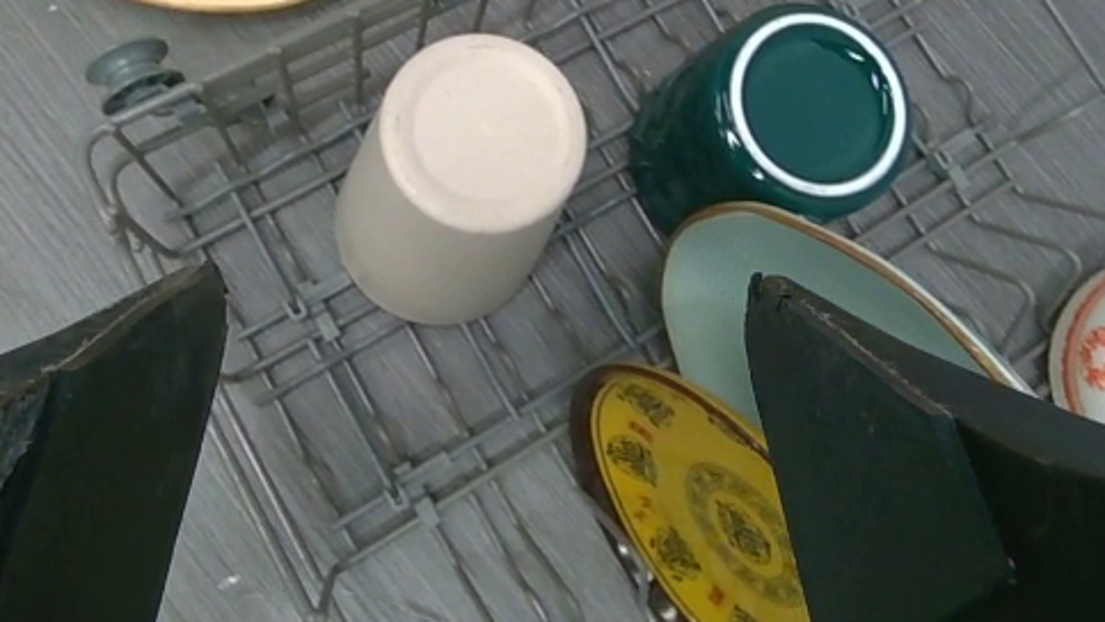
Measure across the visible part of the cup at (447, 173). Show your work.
True span ~ 6.1 cm
Edges: (367, 133), (555, 227)
Apparent span = sqrt((555 - 367)**2 + (227 - 133)**2) = 210 px
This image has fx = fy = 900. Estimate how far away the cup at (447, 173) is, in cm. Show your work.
Distance = focal length * true span / apparent span = 900 * 6.1 / 210 = 26.1 cm
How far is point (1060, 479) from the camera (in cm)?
6.6
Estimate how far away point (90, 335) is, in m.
0.110
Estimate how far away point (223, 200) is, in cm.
37.9
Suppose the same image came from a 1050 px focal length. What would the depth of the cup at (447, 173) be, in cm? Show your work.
Distance = focal length * true span / apparent span = 1050 * 6.1 / 210 = 30.5 cm
